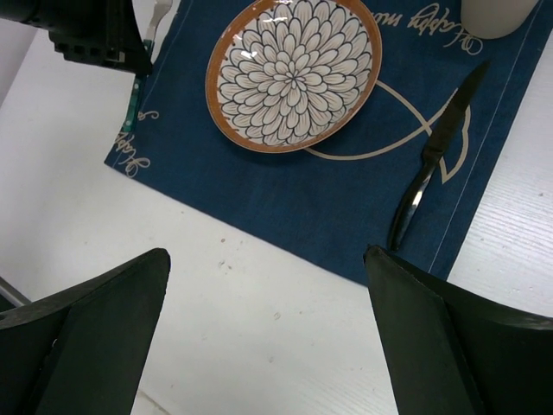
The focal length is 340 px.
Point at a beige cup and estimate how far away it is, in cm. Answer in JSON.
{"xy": [488, 19], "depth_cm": 31.7}
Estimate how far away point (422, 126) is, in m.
0.35
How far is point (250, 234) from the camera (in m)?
0.40
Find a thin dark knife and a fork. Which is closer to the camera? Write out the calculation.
Thin dark knife: at (436, 146), depth ≈ 33.8 cm
Fork: at (131, 117), depth ≈ 48.1 cm
Comparison: 33.8 < 48.1
Closer: thin dark knife
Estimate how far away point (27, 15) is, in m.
0.26
